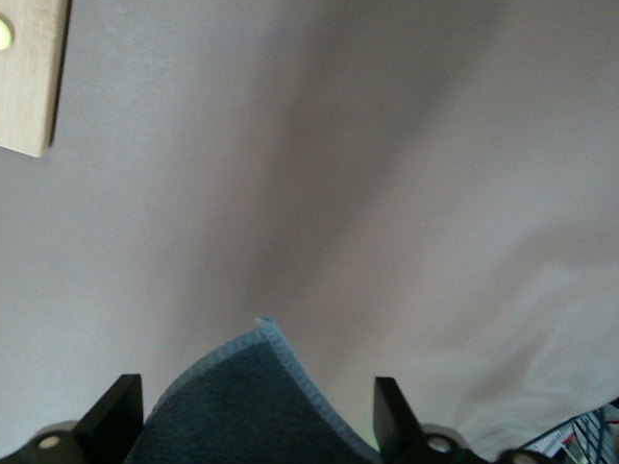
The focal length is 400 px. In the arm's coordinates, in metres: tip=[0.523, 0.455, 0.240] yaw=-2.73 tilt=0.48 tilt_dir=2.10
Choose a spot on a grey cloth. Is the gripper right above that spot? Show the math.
Grey cloth: pixel (245, 419)
Going straight down, the gripper lands at: (256, 157)
Offset right in the image ≈ -0.004 m
Offset up in the image ≈ 0.017 m, after correcting for the viewing angle (in raw pixels, the point is below the landing spot)
Image right, in the arm's axes = (cos(yaw), sin(yaw)) = (cos(-2.73), sin(-2.73)) = (-0.916, -0.400)
Image up, in the arm's axes = (-sin(yaw), cos(yaw)) = (0.400, -0.916)
Move = offset right * image right + offset up * image up = -0.004 * (-0.916, -0.400) + 0.017 * (0.400, -0.916) = (0.010, -0.014) m
Goal = tip + move = (0.523, 0.455) + (0.010, -0.014) = (0.533, 0.441) m
Distance to move = sqrt(0.010^2 + (-0.014)^2) = 0.017 m
Lined up (within 0.02 m)? 0.017 < 0.02, so yes
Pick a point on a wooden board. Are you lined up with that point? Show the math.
Wooden board: pixel (4, 90)
Going straight down, the gripper lands at: (256, 157)
Offset right in the image ≈ -0.187 m
Offset up in the image ≈ 0.067 m
Image right, in the arm's axes = (cos(yaw), sin(yaw)) = (cos(-2.73), sin(-2.73)) = (-0.916, -0.400)
Image up, in the arm's axes = (-sin(yaw), cos(yaw)) = (0.400, -0.916)
Move = offset right * image right + offset up * image up = -0.187 * (-0.916, -0.400) + 0.067 * (0.400, -0.916) = (0.198, 0.013) m
Goal = tip + move = (0.523, 0.455) + (0.198, 0.013) = (0.721, 0.468) m
Distance to move = sqrt(0.198^2 + 0.013^2) = 0.198 m
Lined up (within 0.02 m)? 0.198 >= 0.02, so no
